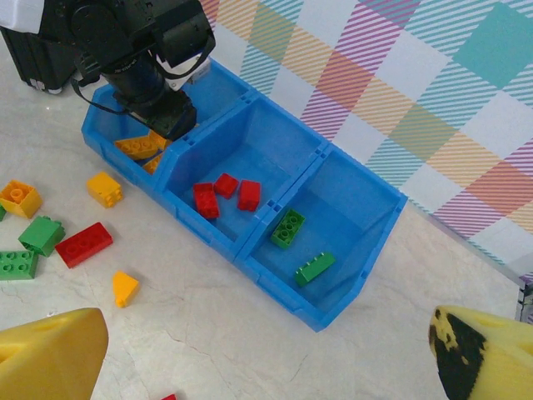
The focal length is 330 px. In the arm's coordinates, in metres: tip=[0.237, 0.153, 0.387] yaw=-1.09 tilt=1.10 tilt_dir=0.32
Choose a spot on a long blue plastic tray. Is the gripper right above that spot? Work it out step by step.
Long blue plastic tray: at (375, 251)
Spot straight below the gripper: below the image
Offset right in the image ~ 0.234 m
Offset up in the image ~ 0.176 m
Image right, in the arm's axes = (cos(yaw), sin(yaw)) = (cos(-1.09), sin(-1.09)) = (0.462, -0.887)
Image up, in the arm's axes = (-sin(yaw), cos(yaw)) = (0.887, 0.462)
Move = offset right * image right + offset up * image up = 0.234 * (0.462, -0.887) + 0.176 * (0.887, 0.462) = (0.264, -0.126) m
New position = tip + move = (0.237, 0.153) + (0.264, -0.126) = (0.501, 0.027) m
Distance to move = sqrt(0.264**2 + (-0.126)**2) = 0.293 m
Lined up (within 0.02 m)? 0.293 >= 0.02, so no
